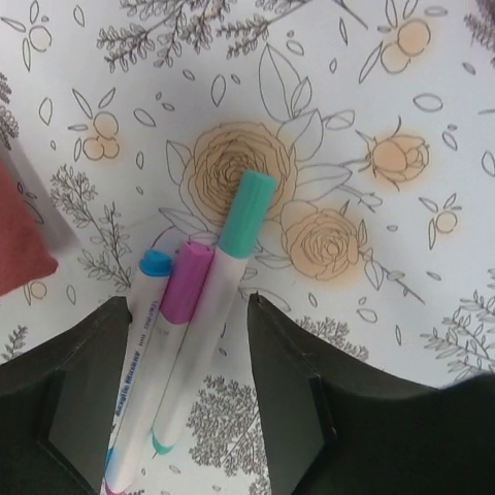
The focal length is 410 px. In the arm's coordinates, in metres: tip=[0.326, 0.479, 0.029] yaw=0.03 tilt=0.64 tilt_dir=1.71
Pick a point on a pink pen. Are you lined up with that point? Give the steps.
Pink pen: at (192, 267)
Going straight down, the gripper lands at: (188, 299)
Gap right in the image ≈ 0.001 m
Gap up in the image ≈ 0.013 m
Image right, in the arm's axes = (cos(yaw), sin(yaw)) = (cos(0.03), sin(0.03)) = (1.000, 0.030)
Image up, in the arm's axes = (-sin(yaw), cos(yaw)) = (-0.030, 1.000)
Move = gap right × image right + gap up × image up = 0.001 × (1.000, 0.030) + 0.013 × (-0.030, 1.000) = (0.001, 0.013) m
Goal = tip + move = (0.326, 0.479) + (0.001, 0.013) = (0.327, 0.492) m
Length of the move = √(0.001² + 0.013²) = 0.013 m
Lined up (within 0.02 m)? 0.013 < 0.02, so yes
